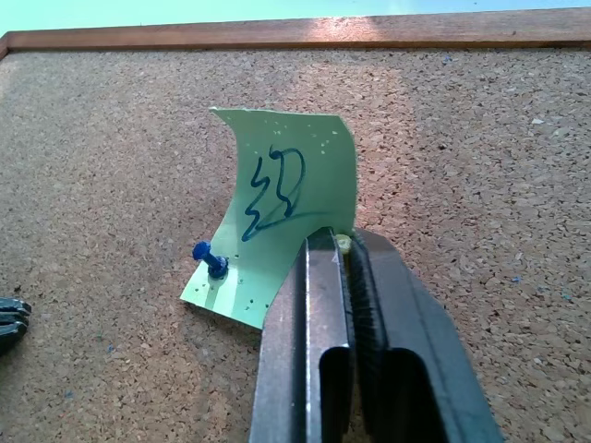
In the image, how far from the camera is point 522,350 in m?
0.086

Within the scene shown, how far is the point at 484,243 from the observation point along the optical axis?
0.331 ft

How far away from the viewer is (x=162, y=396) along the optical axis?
10.5cm

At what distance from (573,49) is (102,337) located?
189 millimetres

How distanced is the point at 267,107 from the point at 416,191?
0.239 feet

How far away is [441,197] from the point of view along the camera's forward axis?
0.111m

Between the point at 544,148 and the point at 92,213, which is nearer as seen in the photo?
the point at 544,148

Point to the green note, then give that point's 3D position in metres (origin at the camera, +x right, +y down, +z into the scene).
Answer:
(277, 217), at (-0.004, -0.001, 0.115)

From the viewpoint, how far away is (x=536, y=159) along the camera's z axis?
0.109m

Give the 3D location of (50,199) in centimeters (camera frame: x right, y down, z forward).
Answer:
(-10.9, -1.0, 16.3)

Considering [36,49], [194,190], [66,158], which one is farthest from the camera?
[36,49]

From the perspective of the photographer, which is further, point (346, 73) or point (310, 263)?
point (346, 73)

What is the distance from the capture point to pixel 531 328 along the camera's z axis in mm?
88

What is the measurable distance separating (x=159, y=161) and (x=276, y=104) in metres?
0.055

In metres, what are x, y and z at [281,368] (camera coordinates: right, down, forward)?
(-0.001, 0.024, 0.058)

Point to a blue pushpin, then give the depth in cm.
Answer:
[210, 258], 11.3 cm

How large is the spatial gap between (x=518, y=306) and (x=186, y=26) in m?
0.204

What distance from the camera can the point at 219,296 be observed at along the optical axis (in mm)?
114

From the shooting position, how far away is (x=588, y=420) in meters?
0.077
